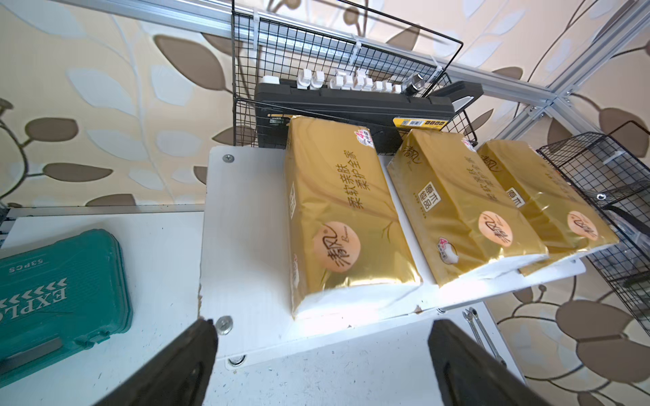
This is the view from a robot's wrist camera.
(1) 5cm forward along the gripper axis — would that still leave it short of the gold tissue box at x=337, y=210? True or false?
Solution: true
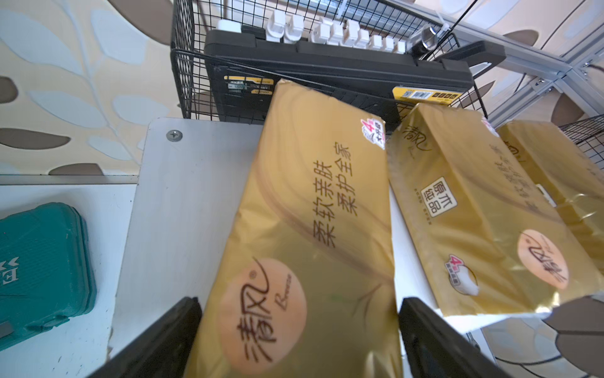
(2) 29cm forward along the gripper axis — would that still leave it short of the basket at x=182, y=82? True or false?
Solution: false
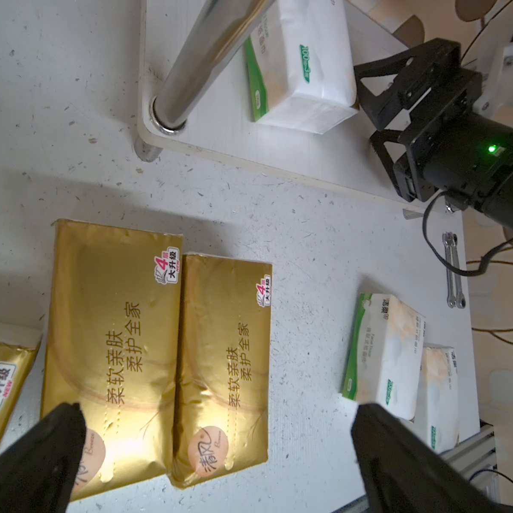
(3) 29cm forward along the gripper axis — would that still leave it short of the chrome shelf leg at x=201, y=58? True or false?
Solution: false
